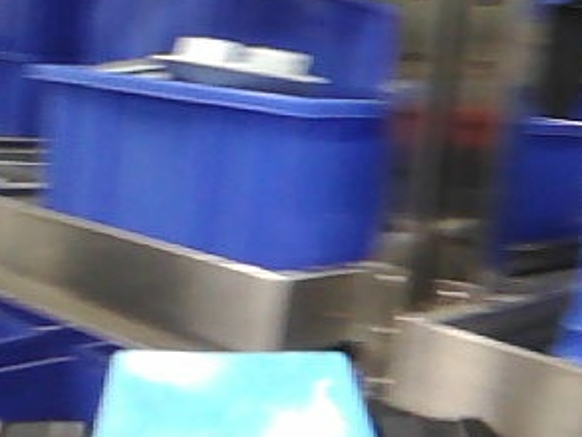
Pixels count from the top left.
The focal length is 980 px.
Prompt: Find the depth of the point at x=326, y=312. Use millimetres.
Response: Around 886 millimeters.

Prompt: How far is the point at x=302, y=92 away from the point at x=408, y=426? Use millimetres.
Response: Around 853 millimeters.

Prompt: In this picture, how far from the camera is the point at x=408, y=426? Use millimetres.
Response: Around 116 millimeters.

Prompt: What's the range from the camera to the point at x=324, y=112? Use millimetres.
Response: Around 806 millimeters.

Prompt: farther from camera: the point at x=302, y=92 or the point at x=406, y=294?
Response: The point at x=302, y=92.

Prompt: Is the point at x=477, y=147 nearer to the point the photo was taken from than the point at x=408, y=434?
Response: No.

